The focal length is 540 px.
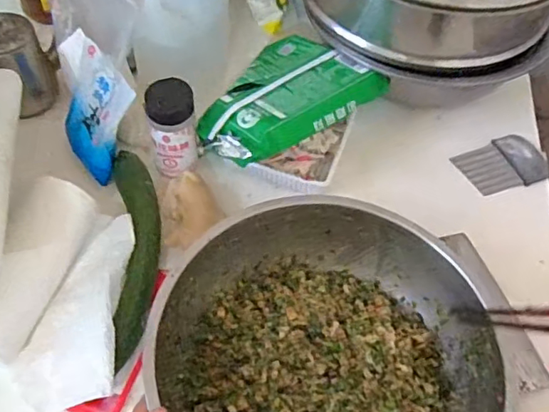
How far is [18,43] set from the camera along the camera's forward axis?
64.7 cm

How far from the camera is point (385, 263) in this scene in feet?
1.936

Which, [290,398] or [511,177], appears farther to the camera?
[511,177]

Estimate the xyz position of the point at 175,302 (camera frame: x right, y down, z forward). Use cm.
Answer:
(-9.4, 9.2, 50.9)

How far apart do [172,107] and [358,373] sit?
1.132ft

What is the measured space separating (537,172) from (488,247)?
0.448 ft

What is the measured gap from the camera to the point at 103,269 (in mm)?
559

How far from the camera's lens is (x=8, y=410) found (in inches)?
20.03

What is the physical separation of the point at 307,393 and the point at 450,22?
497mm

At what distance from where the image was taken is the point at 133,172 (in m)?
0.625

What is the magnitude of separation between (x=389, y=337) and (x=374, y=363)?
3.4 cm

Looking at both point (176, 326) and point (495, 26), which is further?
point (495, 26)

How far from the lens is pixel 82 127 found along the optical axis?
660 millimetres

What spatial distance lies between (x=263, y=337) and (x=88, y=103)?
35.4 cm

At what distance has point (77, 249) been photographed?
578 mm

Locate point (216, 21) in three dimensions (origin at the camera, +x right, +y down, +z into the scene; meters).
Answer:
(-0.076, -0.239, 0.694)

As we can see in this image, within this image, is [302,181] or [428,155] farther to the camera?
[428,155]

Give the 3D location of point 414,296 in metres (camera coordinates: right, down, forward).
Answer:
(0.147, 0.095, 0.578)

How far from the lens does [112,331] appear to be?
1.728ft

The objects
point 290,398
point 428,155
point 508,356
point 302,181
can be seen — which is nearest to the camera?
point 290,398

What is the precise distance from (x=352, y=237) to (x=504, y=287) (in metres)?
0.190

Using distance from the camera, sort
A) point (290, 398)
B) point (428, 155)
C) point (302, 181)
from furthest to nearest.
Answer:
point (428, 155) > point (302, 181) > point (290, 398)

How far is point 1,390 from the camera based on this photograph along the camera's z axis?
1.675ft
